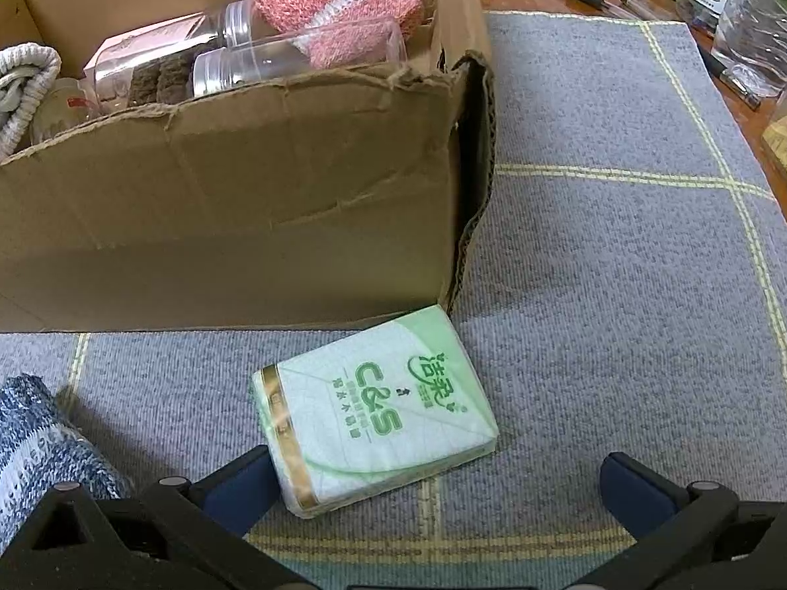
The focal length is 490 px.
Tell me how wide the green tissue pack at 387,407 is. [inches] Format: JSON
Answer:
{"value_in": 2.5}
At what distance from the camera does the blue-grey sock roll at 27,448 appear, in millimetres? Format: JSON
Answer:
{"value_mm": 107}
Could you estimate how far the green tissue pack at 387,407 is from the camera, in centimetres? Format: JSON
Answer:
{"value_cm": 13.7}
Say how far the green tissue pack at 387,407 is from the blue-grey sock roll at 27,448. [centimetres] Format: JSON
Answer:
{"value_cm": 11.5}
